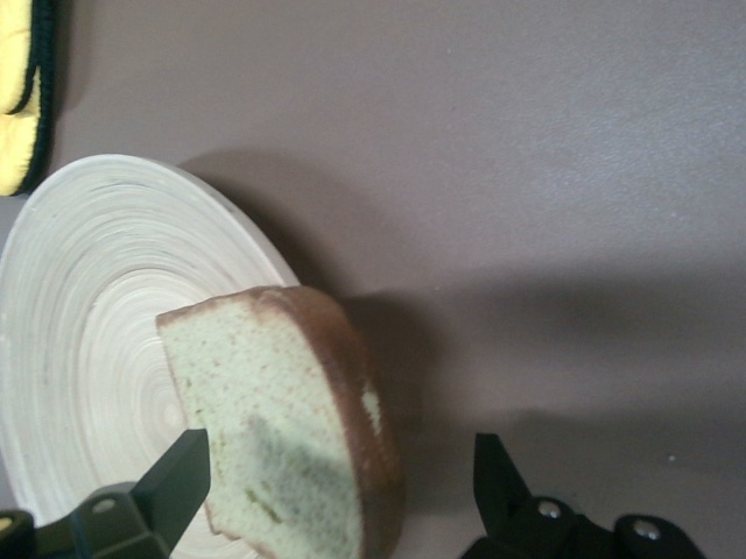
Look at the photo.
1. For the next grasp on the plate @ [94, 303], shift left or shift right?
left
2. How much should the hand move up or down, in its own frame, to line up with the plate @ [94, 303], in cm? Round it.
up by 3 centimeters
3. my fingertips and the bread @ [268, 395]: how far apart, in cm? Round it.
approximately 3 centimeters
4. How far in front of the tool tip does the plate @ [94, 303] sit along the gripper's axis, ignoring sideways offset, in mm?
approximately 122 millimeters
